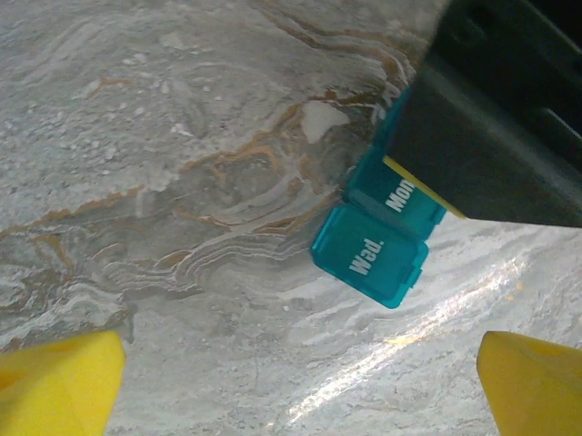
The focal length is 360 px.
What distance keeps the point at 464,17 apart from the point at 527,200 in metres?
0.049

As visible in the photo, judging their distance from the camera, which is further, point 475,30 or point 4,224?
point 4,224

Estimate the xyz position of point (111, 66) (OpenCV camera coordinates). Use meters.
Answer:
(-0.083, -0.068, 0.159)

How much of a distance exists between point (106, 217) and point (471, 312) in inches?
7.05

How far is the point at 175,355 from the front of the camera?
165 mm

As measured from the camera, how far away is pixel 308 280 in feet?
0.552

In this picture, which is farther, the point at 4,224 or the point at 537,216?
the point at 4,224

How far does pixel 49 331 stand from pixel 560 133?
202 mm

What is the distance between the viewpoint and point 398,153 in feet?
0.352

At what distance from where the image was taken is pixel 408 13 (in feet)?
0.549

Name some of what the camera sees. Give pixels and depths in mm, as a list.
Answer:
- pill box [367, 259]: 138 mm

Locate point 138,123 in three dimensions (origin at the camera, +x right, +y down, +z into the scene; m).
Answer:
(-0.071, -0.043, 0.161)

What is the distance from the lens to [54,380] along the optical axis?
6.8 cm

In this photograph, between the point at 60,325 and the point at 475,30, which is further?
the point at 60,325

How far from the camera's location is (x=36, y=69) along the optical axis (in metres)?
0.157

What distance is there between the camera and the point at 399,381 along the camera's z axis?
173 millimetres

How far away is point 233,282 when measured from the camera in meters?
0.166

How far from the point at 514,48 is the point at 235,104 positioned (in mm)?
120
